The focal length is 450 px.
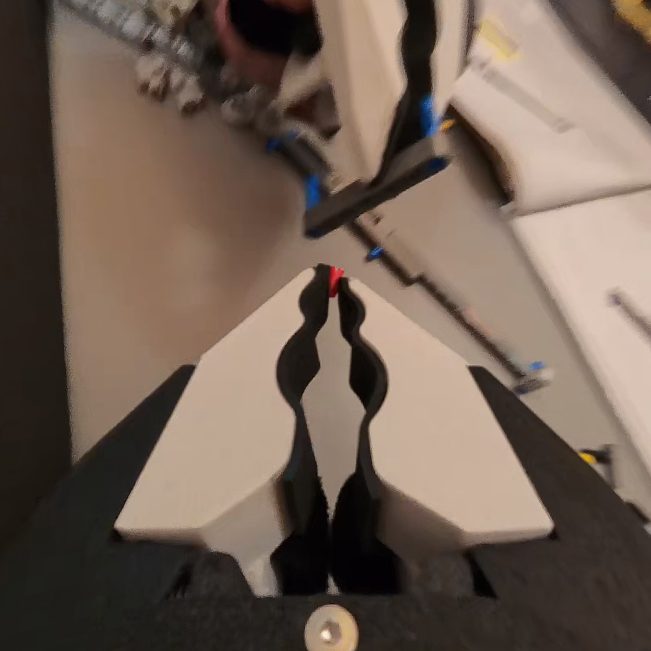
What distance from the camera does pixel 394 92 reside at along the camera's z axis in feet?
0.430

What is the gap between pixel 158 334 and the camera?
0.673ft

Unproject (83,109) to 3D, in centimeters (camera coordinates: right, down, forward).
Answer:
(-12.6, -11.4, 23.9)

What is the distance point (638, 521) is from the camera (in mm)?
63

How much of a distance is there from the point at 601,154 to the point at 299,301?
0.341 m

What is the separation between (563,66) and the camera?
39.6cm

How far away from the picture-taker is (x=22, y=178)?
19.8 cm

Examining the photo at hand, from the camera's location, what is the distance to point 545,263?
0.948 ft

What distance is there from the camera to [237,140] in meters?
0.261

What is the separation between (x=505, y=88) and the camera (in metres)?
0.352

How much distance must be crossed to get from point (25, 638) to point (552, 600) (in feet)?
0.211

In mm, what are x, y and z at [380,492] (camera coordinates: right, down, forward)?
(9, 26, 70)

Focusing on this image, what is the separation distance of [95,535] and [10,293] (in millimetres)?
149

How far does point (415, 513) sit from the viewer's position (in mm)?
66

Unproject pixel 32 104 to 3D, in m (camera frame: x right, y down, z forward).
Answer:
(-0.138, -0.105, 0.216)
